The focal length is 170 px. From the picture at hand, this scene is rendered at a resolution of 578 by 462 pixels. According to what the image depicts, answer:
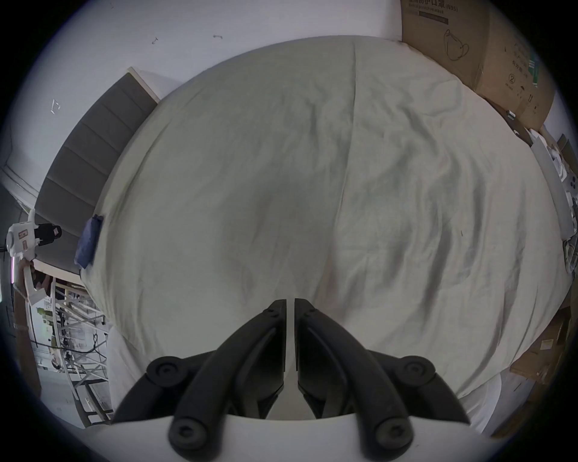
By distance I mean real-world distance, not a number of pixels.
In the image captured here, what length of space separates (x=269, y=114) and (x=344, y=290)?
10.40 inches

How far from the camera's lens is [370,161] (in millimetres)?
161

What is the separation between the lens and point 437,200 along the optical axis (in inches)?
5.13

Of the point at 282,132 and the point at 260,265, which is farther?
the point at 282,132

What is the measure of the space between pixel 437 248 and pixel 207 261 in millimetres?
233

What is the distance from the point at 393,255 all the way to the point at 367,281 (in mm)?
33

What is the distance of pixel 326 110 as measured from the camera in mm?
202

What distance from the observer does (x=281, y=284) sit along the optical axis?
146 millimetres

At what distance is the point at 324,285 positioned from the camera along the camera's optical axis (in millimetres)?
136

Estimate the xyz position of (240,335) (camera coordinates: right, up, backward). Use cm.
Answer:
(-2.2, -4.7, -6.7)

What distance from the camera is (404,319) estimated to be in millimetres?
110

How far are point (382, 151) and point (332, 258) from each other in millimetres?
134

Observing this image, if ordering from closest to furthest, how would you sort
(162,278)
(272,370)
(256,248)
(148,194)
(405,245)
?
(272,370), (405,245), (256,248), (162,278), (148,194)

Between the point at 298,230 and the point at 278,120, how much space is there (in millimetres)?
175

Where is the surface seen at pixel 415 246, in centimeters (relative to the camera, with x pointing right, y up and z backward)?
(11.3, -1.3, -12.5)

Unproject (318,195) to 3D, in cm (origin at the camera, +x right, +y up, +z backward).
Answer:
(2.9, 3.6, -16.4)

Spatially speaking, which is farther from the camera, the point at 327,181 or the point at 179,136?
the point at 179,136

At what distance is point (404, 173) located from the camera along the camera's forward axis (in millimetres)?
148

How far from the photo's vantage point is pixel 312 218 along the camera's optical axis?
0.518 ft

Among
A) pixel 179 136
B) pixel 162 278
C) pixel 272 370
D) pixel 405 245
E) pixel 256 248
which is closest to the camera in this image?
pixel 272 370

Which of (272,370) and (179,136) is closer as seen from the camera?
(272,370)

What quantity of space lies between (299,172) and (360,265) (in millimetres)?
112

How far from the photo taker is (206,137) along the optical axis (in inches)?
9.99
